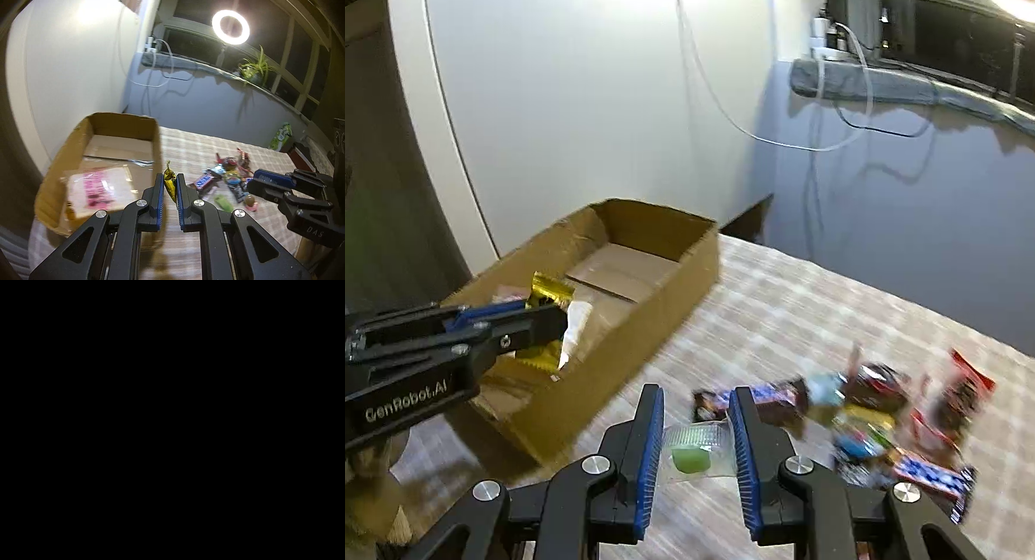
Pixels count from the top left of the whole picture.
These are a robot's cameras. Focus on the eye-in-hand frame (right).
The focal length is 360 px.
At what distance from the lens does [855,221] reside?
72.5 centimetres

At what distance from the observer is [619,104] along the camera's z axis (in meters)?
0.43

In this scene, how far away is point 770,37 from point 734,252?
0.53m

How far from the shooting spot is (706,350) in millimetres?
295

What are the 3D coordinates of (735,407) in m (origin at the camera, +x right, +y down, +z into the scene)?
(0.014, 0.039, 0.104)

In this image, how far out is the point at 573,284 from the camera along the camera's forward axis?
379 mm

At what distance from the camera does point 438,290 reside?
16.92 inches

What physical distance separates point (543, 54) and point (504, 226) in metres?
0.20

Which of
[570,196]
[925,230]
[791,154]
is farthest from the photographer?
[791,154]

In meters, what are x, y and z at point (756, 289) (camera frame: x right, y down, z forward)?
(0.066, 0.009, 0.349)

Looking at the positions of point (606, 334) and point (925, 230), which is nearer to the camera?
point (606, 334)

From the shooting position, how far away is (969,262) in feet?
1.86

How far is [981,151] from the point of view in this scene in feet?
1.49

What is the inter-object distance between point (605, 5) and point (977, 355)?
1.845ft

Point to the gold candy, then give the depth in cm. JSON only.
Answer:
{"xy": [550, 290], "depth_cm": 18.6}

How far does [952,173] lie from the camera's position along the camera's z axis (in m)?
0.52

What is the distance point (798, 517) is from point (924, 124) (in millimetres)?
696

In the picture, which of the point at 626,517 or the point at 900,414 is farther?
the point at 900,414

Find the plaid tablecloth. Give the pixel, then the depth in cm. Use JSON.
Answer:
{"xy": [807, 311], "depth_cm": 31.9}

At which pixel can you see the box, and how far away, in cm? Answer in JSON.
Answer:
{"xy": [685, 281], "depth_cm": 30.0}
